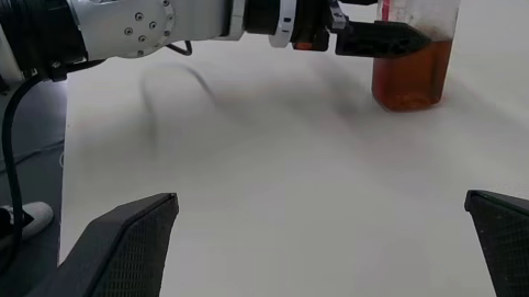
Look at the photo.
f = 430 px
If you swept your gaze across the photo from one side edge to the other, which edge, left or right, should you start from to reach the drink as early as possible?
Right.
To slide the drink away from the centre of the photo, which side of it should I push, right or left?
Left.
